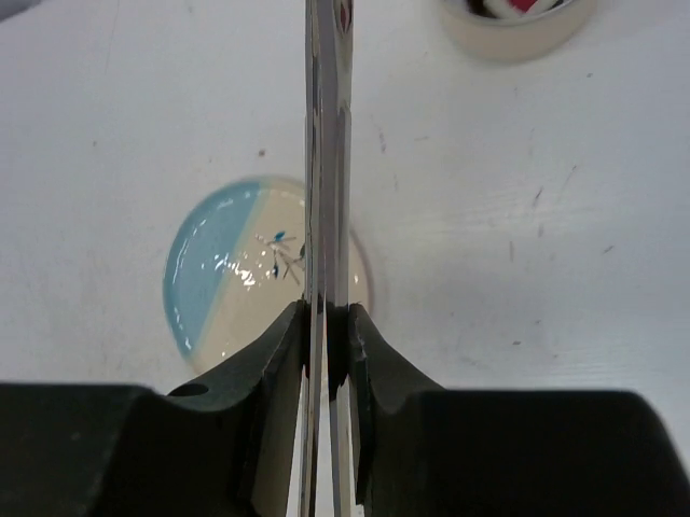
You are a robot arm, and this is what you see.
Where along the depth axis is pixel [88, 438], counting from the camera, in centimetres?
3.1 centimetres.
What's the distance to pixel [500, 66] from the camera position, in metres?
Pixel [500, 66] sits about 0.312 metres away.
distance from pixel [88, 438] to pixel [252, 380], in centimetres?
roughly 4.8 centimetres
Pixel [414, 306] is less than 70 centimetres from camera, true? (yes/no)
Yes.
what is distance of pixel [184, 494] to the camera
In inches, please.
That's 1.7 inches.
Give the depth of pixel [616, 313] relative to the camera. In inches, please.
Pixel [616, 313] sits about 11.6 inches away.
